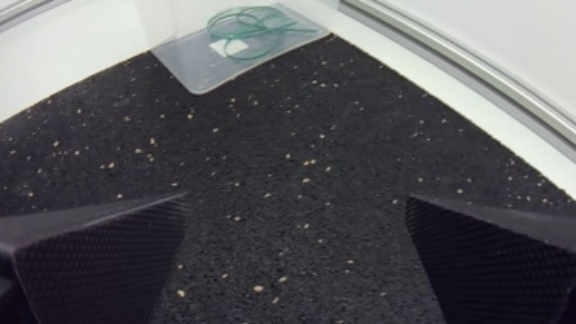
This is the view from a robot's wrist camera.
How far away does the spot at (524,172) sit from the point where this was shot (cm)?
32.9 cm.
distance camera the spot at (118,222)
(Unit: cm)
6.6 cm.
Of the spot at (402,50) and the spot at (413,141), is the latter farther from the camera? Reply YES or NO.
NO.
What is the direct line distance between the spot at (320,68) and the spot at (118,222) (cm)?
39.3 cm.
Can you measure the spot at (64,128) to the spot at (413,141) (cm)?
39.0 cm.
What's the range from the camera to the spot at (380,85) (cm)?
41.2 cm.
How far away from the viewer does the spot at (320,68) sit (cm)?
42.8 cm.
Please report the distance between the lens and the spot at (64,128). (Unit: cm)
34.5 cm.
